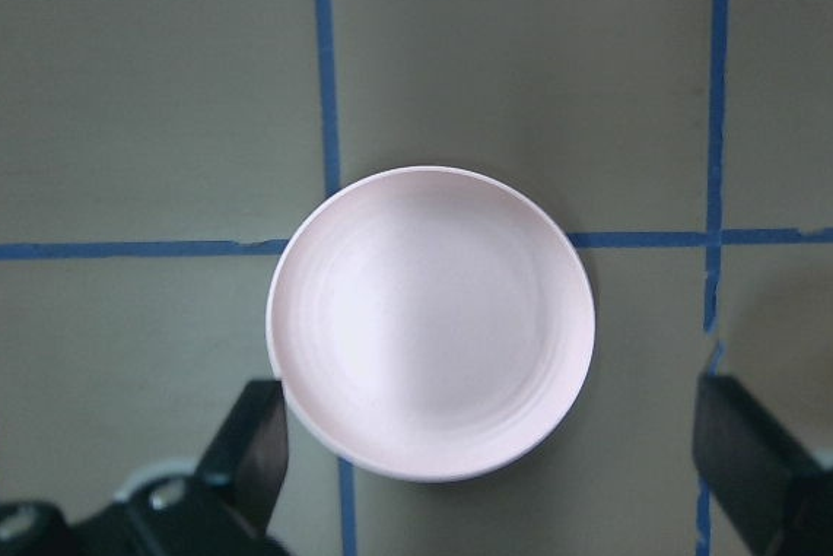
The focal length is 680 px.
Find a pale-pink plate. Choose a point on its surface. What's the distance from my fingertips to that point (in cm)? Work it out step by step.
Where the fingertips would meet: at (488, 398), depth ≈ 15.9 cm
Pale-pink plate: at (432, 318), depth ≈ 43.4 cm
Forward = object depth − fingertip depth = 43.4 − 15.9 = 27.5 cm
Right of the fingertips ≈ -1.6 cm
Down from the fingertips ≈ 1.6 cm
Straight-line distance = √(forward² + right² + down²) = √(27.5² + (-1.6)² + 1.6²) = 27.6 cm
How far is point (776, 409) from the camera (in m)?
0.450
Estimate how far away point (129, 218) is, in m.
0.430
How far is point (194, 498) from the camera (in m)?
0.103
